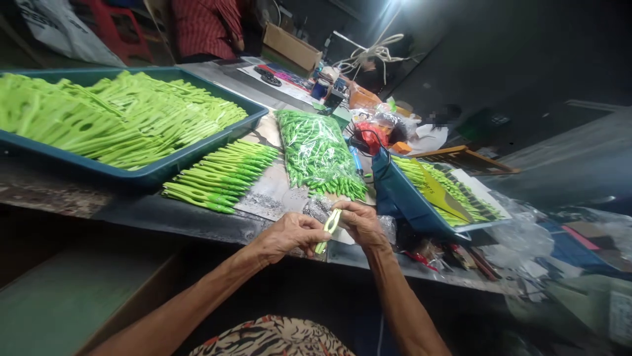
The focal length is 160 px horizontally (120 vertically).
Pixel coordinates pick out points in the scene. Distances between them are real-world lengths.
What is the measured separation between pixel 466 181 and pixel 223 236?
820 millimetres

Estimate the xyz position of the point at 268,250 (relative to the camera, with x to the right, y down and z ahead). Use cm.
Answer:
(-4.9, 10.8, 17.5)

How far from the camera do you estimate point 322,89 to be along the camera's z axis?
100.0cm

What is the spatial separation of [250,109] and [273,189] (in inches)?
13.76

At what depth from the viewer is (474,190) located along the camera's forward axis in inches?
21.80

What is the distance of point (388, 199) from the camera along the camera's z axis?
0.437 meters

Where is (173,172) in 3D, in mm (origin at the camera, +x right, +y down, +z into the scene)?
(-239, -14, 269)

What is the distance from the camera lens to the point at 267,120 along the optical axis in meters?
0.577

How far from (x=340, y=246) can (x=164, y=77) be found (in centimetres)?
72.7

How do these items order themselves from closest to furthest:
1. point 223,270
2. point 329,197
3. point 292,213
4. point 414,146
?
point 223,270
point 292,213
point 329,197
point 414,146

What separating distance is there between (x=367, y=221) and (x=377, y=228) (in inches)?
0.84

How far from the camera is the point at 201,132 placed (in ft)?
1.081

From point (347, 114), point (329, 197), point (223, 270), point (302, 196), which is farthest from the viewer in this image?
point (347, 114)

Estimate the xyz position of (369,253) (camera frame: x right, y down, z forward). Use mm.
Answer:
(99, 172, 268)

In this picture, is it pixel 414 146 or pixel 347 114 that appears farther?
pixel 414 146

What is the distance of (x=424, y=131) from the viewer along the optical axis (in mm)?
1418

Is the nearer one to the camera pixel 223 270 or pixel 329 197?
pixel 223 270

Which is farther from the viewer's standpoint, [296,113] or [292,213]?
[296,113]

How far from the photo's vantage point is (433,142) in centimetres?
132.8

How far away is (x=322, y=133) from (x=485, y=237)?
741mm

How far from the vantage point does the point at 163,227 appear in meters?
0.229

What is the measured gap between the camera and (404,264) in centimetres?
37.1

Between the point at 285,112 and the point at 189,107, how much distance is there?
10.99 inches
